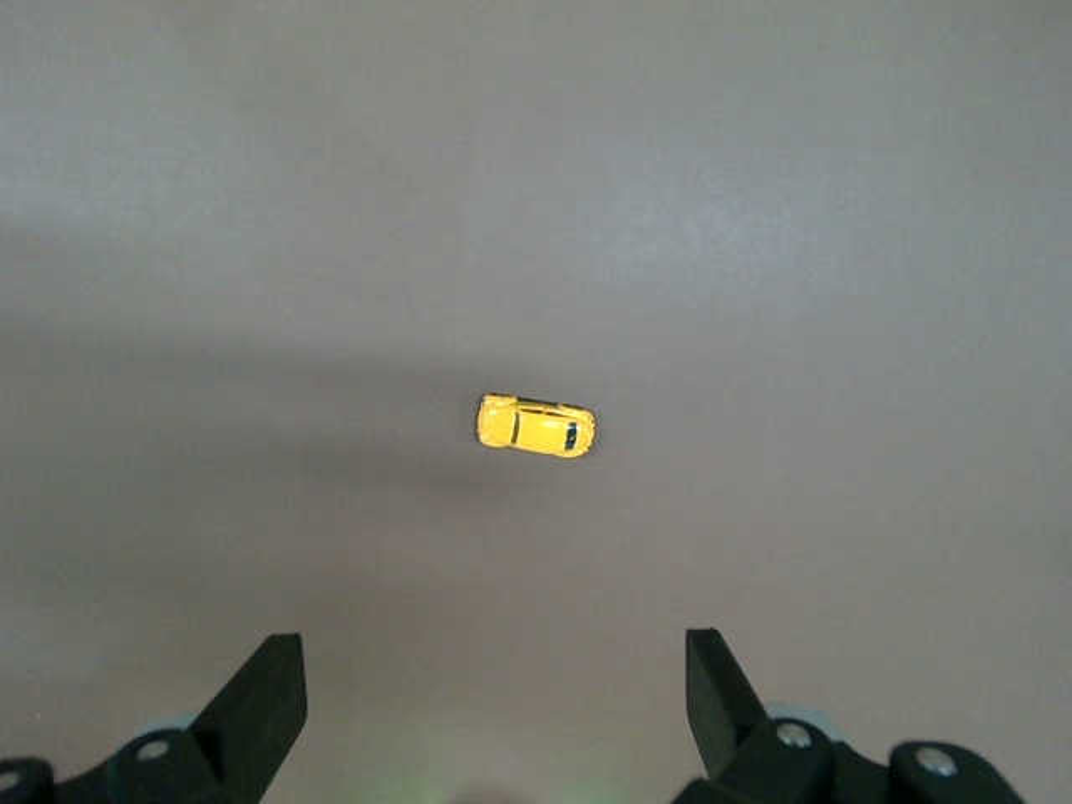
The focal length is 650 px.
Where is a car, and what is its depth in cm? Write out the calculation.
Location: (533, 427)
Edge pixels: (476, 418), (595, 435)
Apparent size = √((595 - 476)² + (435 - 418)²) = 120 px
Actual size ≈ 10.7 cm
Depth = focal length × actual size / apparent size = 650 × 10.7 / 120 = 58.0 cm
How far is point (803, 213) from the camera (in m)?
0.56
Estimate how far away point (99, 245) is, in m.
0.61
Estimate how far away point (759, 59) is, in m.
0.54
